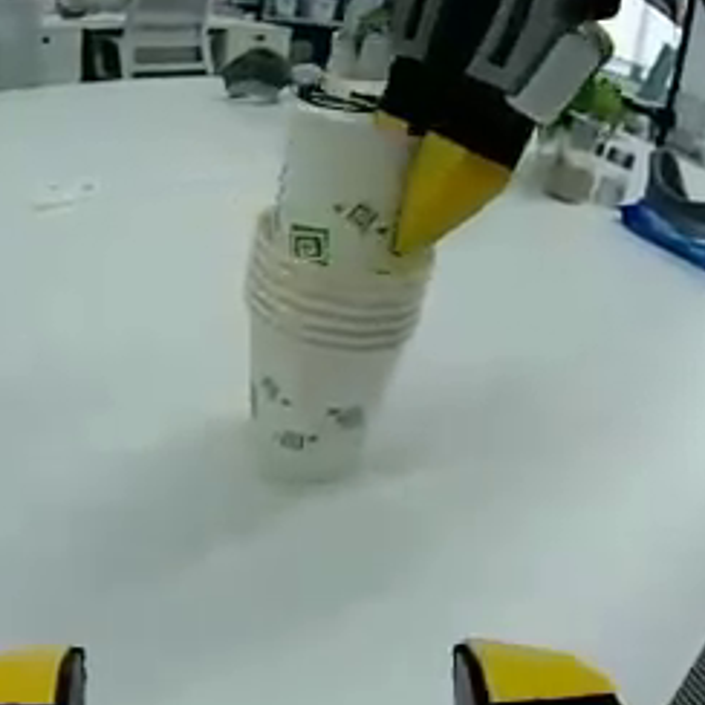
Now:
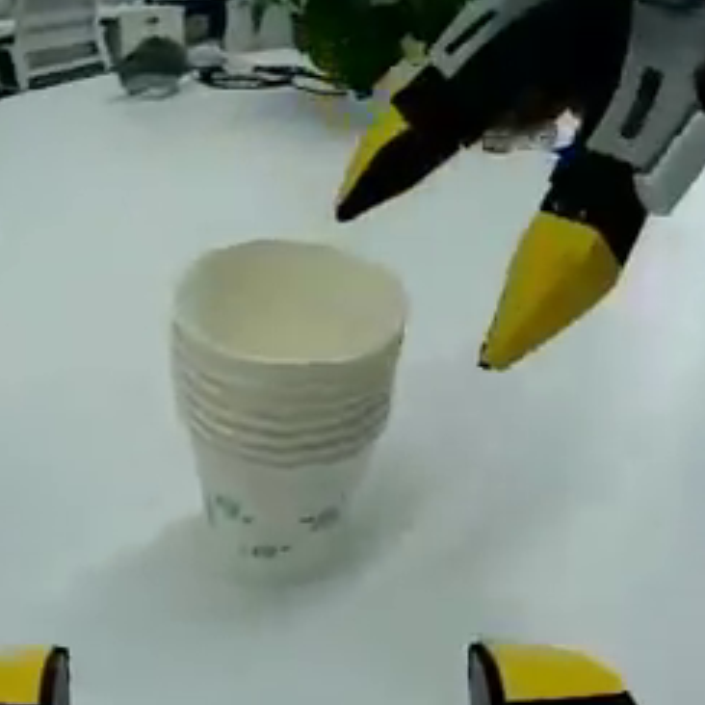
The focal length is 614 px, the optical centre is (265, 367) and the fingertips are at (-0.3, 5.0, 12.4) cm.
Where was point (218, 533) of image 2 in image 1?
[257, 421]
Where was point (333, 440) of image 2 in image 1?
[369, 333]
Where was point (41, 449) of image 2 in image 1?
[108, 358]
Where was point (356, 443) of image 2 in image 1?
[387, 340]
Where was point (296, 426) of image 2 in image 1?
[339, 311]
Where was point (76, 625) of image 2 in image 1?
[109, 507]
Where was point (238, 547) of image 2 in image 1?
[272, 434]
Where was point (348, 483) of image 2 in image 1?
[376, 384]
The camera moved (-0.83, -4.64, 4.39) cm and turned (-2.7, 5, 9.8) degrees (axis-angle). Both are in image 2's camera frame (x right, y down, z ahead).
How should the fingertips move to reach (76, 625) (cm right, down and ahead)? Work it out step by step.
In image 1: (109, 507)
Lens distortion: too large to triangulate
Depth by eye ≈ 21.6 cm
Right of the camera ≈ -7.4 cm
Down from the camera ≈ 10.1 cm
Offset = (right, down, depth) − fingertips = (-7.4, 10.1, 21.6) − (-0.3, 5.0, 12.4) = (-7.1, 5.1, 9.2) cm
Is that point where the fingertips would close? no
